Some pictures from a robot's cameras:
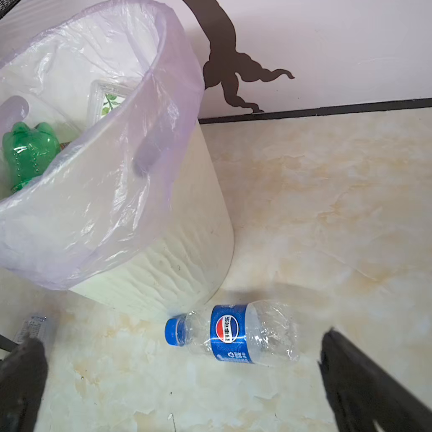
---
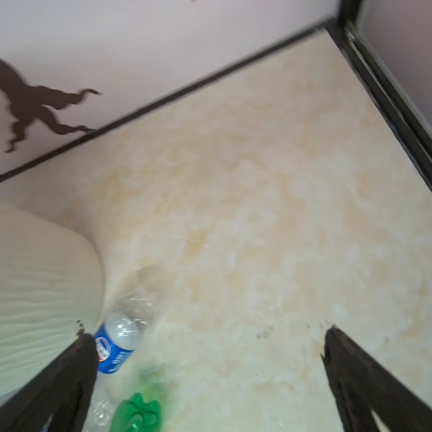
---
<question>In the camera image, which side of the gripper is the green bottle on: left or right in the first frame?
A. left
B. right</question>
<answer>A</answer>
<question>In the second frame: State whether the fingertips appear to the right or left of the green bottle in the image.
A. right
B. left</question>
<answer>A</answer>
